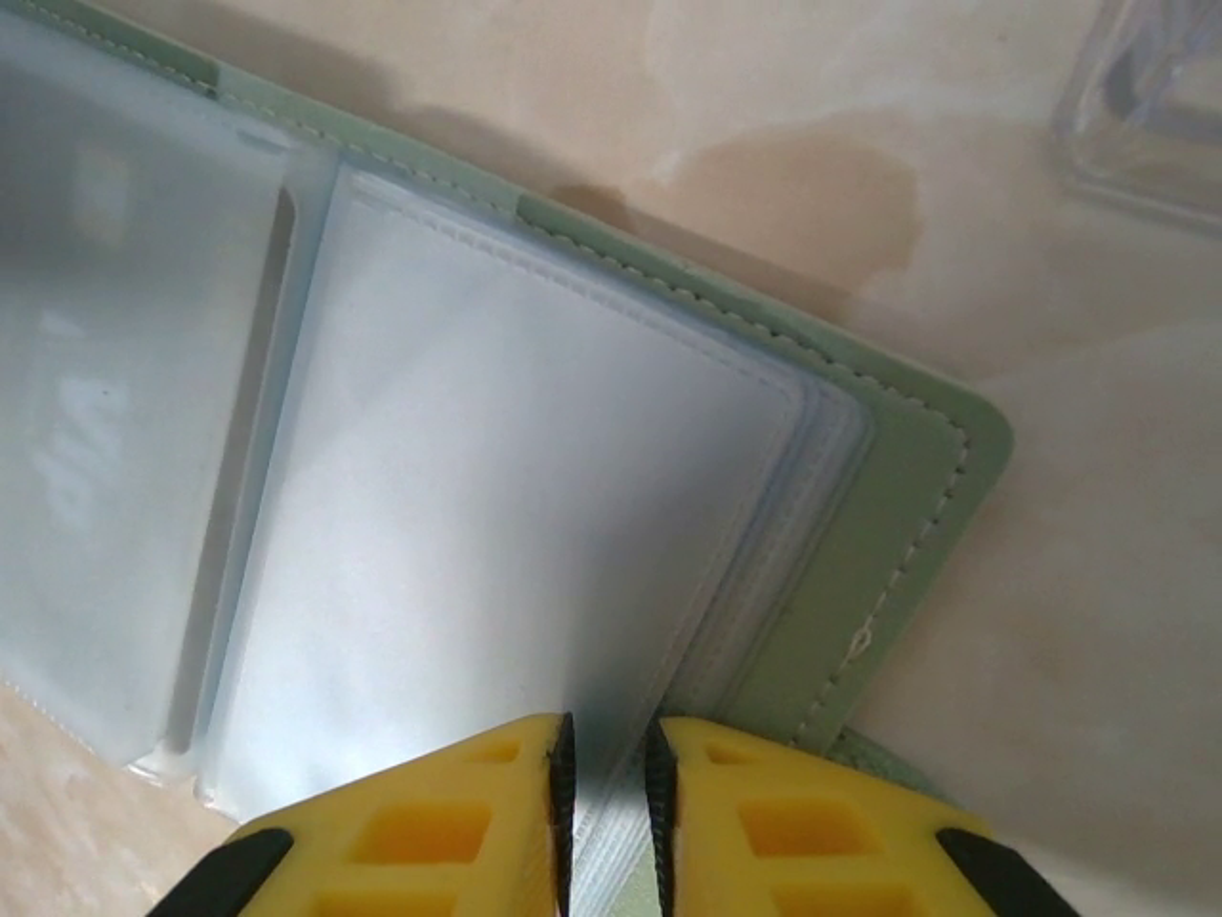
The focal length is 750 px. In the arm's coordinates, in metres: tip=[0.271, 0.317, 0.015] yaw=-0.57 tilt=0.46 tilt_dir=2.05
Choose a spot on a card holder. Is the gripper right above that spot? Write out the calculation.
Card holder: at (898, 554)
Where the gripper would land: (616, 750)
Offset right in the picture ≈ 0.031 m
Offset up in the picture ≈ 0.028 m
Picture right, in the arm's axes = (cos(yaw), sin(yaw)) = (cos(-0.57), sin(-0.57)) = (0.842, -0.540)
Picture up, in the arm's axes = (-sin(yaw), cos(yaw)) = (0.540, 0.842)
Move = offset right × picture right + offset up × picture up = 0.031 × (0.842, -0.540) + 0.028 × (0.540, 0.842) = (0.041, 0.007) m
New position = tip + move = (0.271, 0.317) + (0.041, 0.007) = (0.312, 0.324) m
Length of the move = √(0.041² + 0.007²) = 0.042 m
Lined up (within 0.02 m)? 0.042 ≥ 0.02, so no
